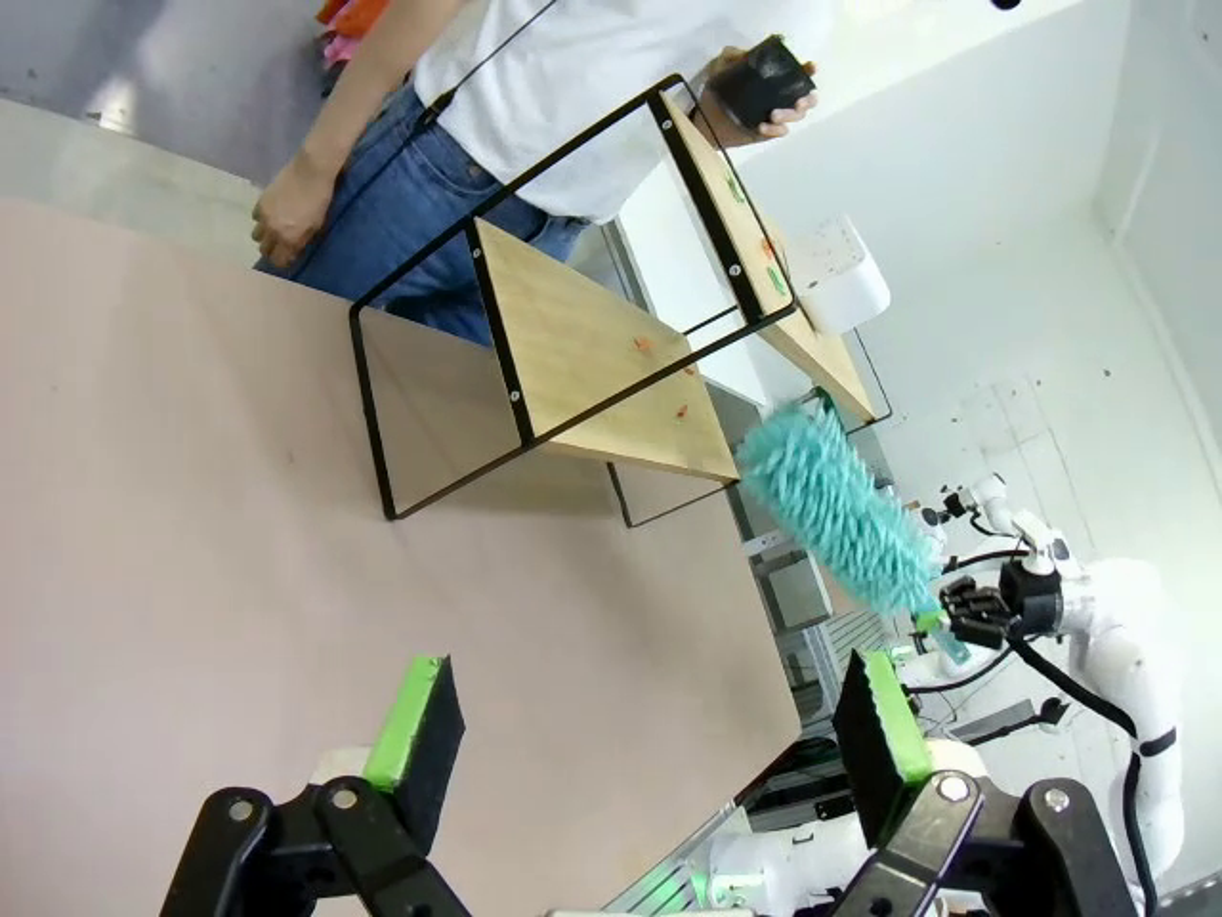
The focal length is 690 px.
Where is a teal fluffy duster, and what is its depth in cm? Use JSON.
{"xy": [799, 463], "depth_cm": 65.7}
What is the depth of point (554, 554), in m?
0.725
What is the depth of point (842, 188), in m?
2.632
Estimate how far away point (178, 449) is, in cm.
40.2
